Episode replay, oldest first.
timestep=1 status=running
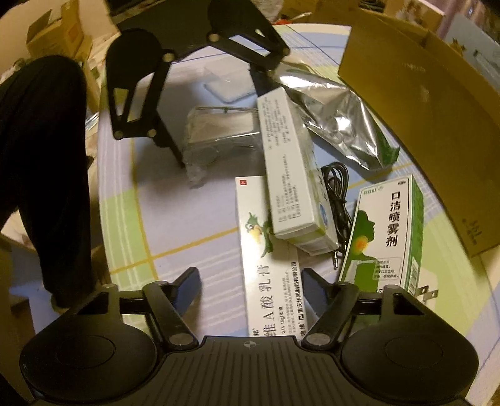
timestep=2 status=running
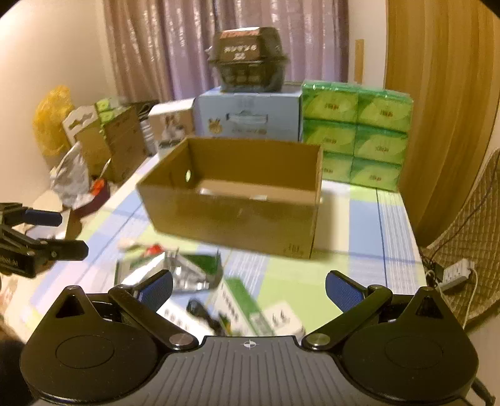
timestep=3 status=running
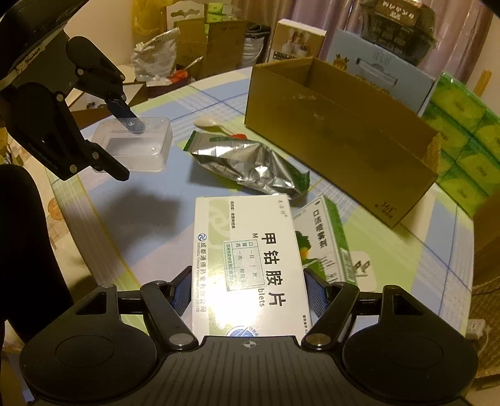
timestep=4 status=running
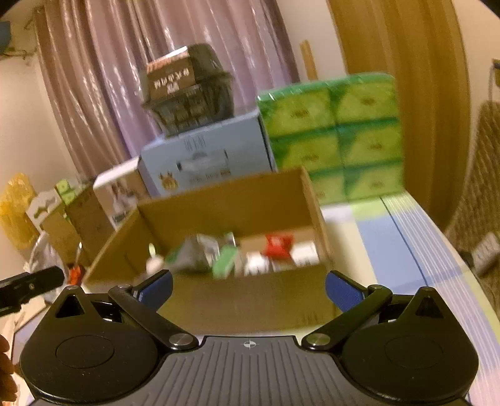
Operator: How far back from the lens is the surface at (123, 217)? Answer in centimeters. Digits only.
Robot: 53.8
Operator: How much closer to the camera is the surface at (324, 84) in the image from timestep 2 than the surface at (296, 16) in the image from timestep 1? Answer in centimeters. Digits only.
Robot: 39.8
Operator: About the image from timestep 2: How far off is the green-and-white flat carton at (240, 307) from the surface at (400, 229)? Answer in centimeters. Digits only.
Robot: 39.2
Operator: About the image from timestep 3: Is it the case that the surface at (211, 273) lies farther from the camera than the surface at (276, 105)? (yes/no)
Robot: no
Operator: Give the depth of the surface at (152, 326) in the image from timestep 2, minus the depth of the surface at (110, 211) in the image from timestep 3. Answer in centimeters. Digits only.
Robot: -21.5
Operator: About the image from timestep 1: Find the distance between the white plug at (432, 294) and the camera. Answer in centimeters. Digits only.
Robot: 13.3
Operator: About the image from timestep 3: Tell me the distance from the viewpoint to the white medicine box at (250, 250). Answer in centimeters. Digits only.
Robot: 13.6
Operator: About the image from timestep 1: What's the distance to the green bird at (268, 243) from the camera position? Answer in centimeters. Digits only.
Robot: 16.0
